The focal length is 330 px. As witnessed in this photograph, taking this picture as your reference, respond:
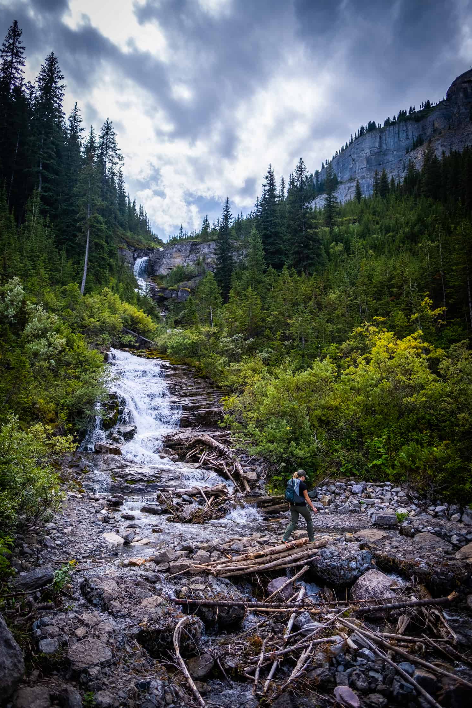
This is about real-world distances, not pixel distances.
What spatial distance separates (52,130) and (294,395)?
54.1 metres

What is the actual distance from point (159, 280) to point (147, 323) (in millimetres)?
31429

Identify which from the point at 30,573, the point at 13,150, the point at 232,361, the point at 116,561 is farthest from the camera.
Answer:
the point at 13,150

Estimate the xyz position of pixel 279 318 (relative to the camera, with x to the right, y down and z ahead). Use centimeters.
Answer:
(445, -358, 3300)

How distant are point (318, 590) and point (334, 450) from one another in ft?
28.6

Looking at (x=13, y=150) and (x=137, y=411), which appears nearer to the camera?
(x=137, y=411)

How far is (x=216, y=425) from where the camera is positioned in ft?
69.4

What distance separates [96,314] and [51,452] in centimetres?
2229

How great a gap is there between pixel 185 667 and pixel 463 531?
833 cm

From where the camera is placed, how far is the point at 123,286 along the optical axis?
1823 inches

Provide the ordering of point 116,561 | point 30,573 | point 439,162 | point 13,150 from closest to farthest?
point 30,573 < point 116,561 < point 13,150 < point 439,162

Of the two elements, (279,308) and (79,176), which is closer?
(279,308)

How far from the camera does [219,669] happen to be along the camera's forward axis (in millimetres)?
4672

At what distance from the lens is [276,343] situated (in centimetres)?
2997

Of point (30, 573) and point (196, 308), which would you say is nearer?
point (30, 573)

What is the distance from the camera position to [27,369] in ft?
41.5

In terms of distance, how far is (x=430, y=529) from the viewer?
9023mm

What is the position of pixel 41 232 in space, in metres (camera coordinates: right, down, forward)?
(-21.09, -13.22, 35.31)

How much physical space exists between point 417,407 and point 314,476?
542 cm

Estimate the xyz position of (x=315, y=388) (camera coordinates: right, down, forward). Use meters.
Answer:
(4.02, 1.74, 16.50)

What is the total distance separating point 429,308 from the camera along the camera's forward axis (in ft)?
103

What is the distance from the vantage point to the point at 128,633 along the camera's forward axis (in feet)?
15.3

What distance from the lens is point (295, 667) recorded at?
4402 mm
